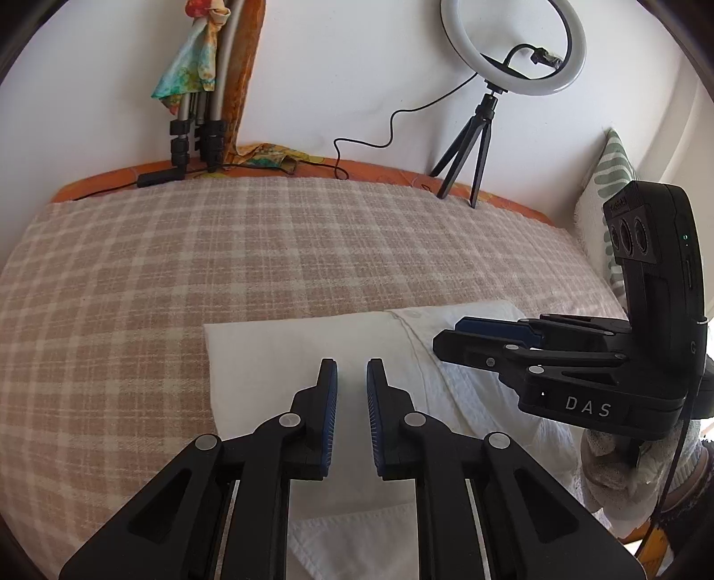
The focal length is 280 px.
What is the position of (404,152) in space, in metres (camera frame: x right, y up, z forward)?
(0.095, 0.257, 0.437)

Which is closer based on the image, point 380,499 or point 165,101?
point 380,499

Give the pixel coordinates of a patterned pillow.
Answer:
(611, 187)

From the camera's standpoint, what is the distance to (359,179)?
15.15 inches

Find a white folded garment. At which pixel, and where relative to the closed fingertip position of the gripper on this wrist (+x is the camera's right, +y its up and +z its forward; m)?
[277, 357], offset (-0.041, 0.001, 0.016)

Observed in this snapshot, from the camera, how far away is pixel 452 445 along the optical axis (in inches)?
2.55

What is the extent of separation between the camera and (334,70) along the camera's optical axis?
287mm

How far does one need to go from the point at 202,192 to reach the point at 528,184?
72.8cm

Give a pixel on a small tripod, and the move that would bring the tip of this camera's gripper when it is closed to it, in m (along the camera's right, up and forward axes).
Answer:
[465, 147], offset (0.183, 0.275, 0.236)

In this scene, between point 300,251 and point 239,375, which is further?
point 300,251

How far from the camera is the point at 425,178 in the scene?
0.468 m

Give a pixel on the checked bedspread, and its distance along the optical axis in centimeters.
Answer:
(222,250), 22.3 centimeters

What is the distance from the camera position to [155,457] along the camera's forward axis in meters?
0.109

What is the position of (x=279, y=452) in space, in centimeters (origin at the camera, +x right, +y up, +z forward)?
(-2.0, -4.3, 6.4)

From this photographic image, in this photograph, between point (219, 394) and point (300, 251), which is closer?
point (219, 394)

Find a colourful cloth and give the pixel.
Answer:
(191, 57)

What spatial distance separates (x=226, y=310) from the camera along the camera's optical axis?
0.614 feet

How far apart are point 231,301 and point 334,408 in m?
0.137

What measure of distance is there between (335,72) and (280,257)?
290mm

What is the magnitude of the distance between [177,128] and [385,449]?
38.0 cm

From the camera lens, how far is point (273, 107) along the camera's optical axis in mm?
311

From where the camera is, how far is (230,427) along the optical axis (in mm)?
120
